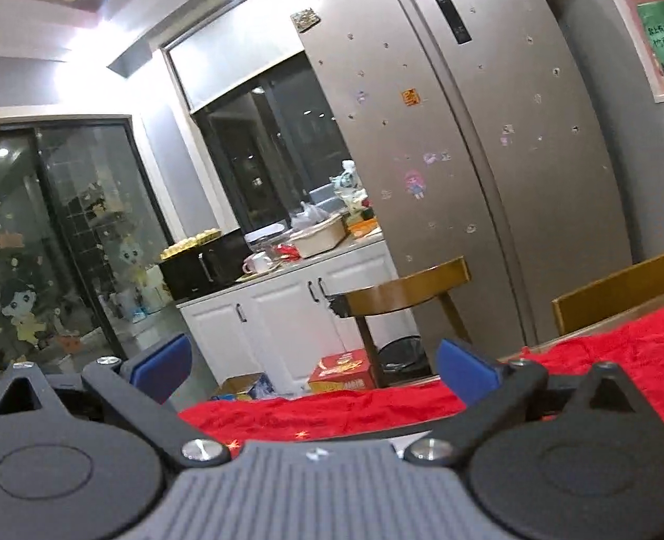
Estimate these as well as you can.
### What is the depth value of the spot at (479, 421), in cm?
6.7 centimetres.

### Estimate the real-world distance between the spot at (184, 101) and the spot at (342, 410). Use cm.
237.3 centimetres.

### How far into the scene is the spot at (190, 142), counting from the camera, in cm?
233.1 centimetres.

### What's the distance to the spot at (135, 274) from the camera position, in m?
2.180 metres.

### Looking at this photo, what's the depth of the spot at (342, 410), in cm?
59.0 centimetres.

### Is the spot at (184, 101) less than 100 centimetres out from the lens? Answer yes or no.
No.

